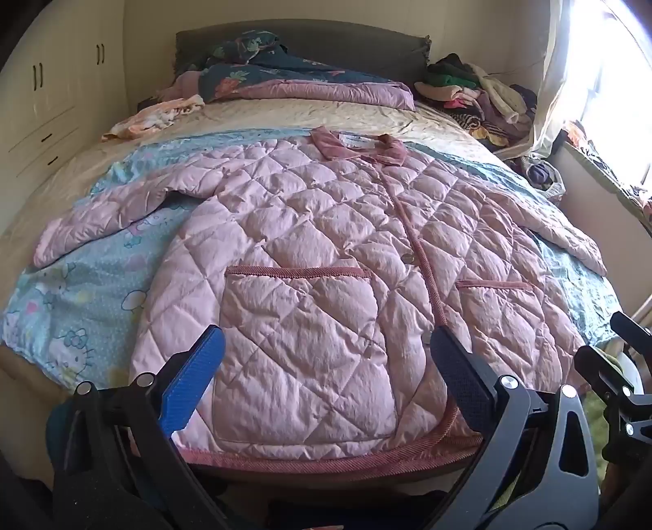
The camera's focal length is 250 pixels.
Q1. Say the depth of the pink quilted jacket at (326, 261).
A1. Roughly 0.264 m

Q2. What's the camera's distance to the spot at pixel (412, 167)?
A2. Roughly 0.500 m

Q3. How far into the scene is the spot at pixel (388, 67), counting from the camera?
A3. Roughly 1.576 m

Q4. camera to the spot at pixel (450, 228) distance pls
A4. Roughly 0.330 m

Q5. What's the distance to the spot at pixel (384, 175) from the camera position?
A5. Roughly 0.455 m

